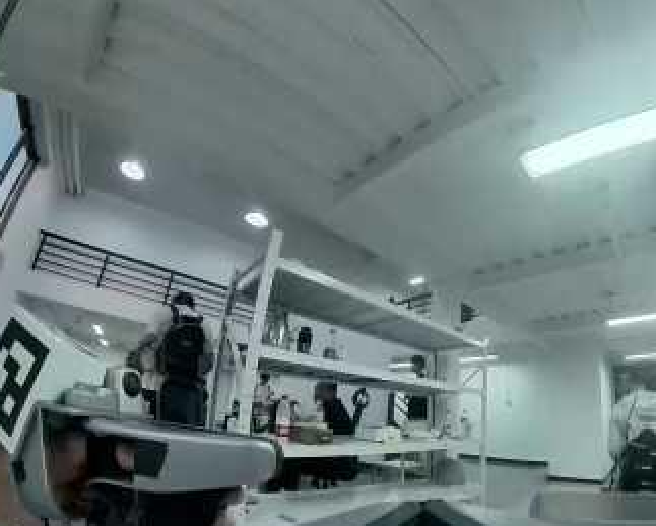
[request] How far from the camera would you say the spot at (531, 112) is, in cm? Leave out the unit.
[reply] 162.3
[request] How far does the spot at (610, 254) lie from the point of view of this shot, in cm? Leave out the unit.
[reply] 218.6
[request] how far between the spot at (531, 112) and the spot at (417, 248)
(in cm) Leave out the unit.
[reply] 177.9
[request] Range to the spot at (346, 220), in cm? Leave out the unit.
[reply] 285.5
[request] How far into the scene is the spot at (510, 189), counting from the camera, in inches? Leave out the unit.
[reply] 87.8
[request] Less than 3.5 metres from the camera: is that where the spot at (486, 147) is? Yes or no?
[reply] Yes
